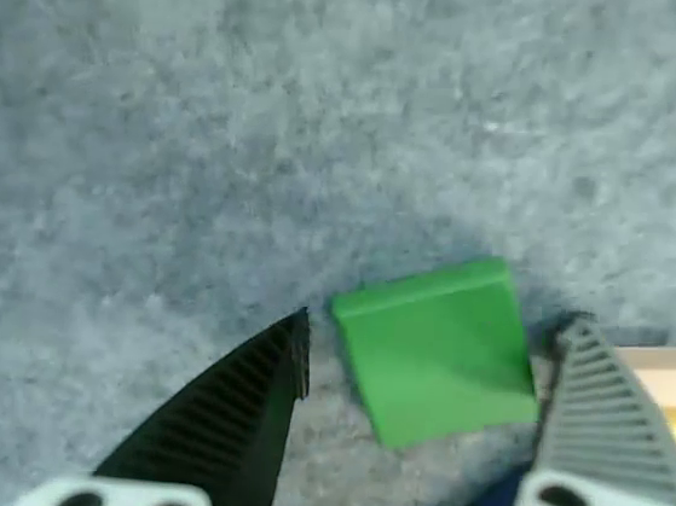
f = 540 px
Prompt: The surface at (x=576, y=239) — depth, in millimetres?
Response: 105 mm.

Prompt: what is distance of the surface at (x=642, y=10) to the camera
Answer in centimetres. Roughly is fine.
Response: 9 cm.

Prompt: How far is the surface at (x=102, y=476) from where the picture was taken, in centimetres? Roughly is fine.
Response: 8 cm.

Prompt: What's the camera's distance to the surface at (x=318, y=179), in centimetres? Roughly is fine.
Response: 10 cm.

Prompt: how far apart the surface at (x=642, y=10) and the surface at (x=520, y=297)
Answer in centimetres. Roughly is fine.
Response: 5 cm.

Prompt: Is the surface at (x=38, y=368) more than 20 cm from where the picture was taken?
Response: No.

